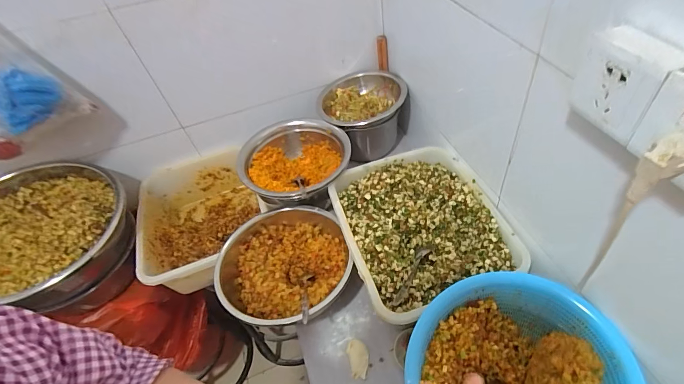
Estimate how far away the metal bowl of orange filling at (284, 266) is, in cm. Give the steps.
Opposite edges: (216, 266), (353, 266)
Real size ≈ 28.7 cm
Apparent size = 353 − 216 = 137 px
Focal length ≈ 360 px
Distance from the camera = focal length × real size / apparent size = 360 × 28.7 / 137 = 75.4 cm
